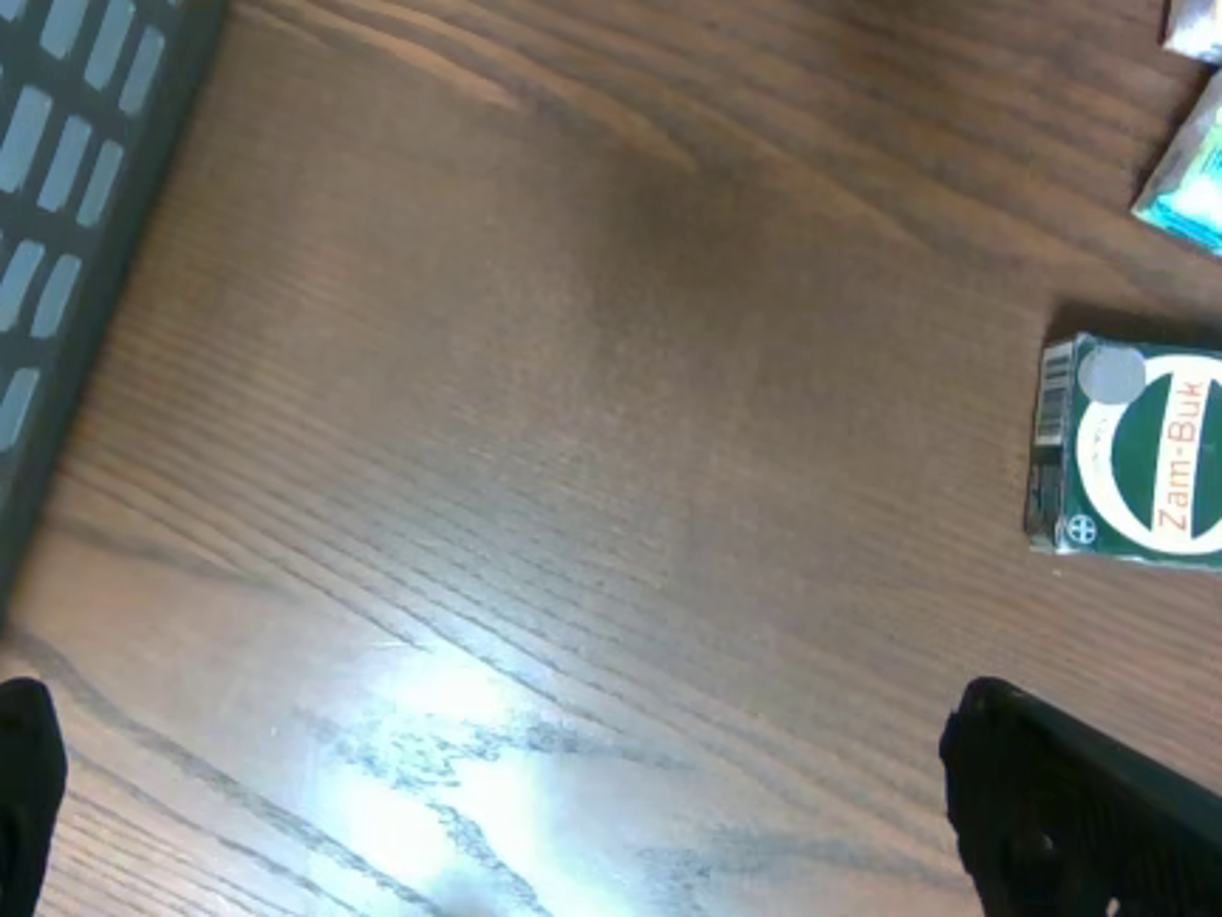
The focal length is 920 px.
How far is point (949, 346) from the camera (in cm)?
28.8
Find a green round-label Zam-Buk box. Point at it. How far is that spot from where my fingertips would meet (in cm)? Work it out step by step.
Where the fingertips would meet: pixel (483, 735), depth ≈ 9.5 cm
Green round-label Zam-Buk box: pixel (1169, 423), depth ≈ 25.6 cm
Forward = object depth - fingertip depth = 25.6 - 9.5 = 16.1 cm
Right of the fingertips ≈ 19.2 cm
Down from the fingertips ≈ -3.0 cm
Total distance = sqrt(forward^2 + right^2 + down^2) = sqrt(16.1^2 + 19.2^2 + (-3.0)^2) = 25.2 cm
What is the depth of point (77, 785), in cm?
31.7
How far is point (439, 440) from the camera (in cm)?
30.7
